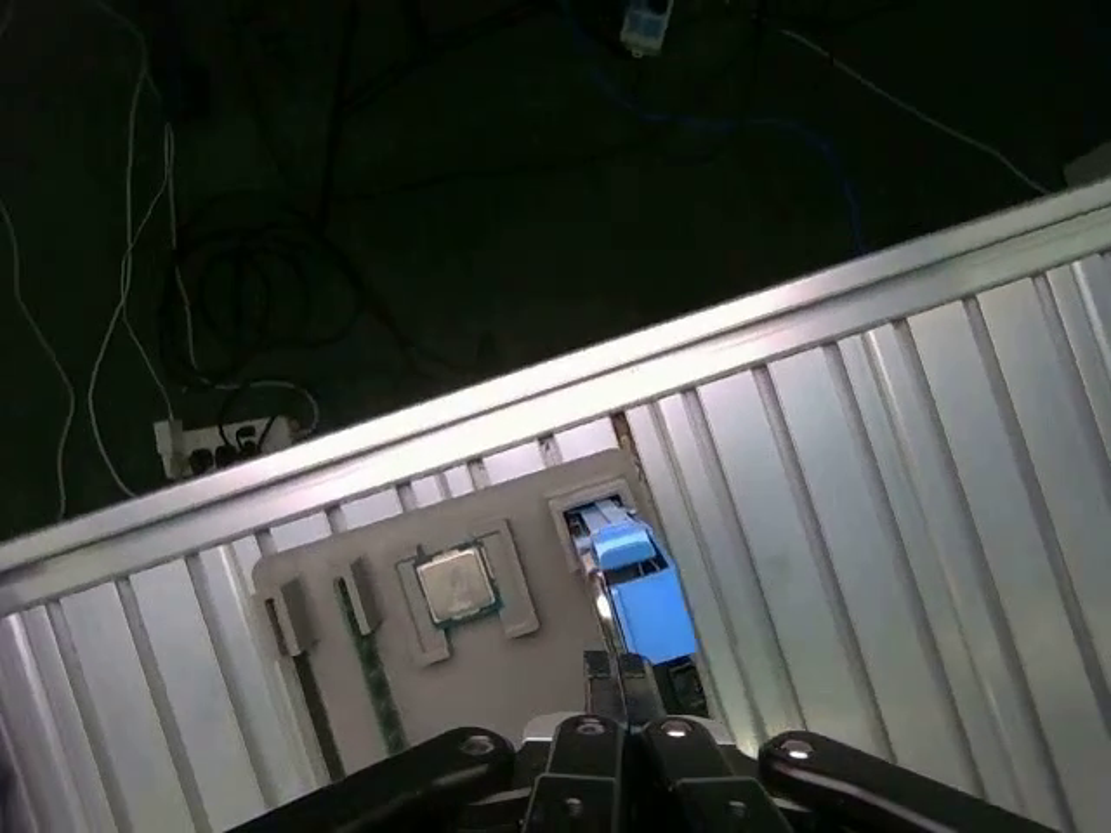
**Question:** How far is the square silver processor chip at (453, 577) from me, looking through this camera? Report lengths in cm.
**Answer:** about 34.4 cm

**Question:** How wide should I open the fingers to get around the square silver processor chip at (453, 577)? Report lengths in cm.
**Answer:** about 3.2 cm

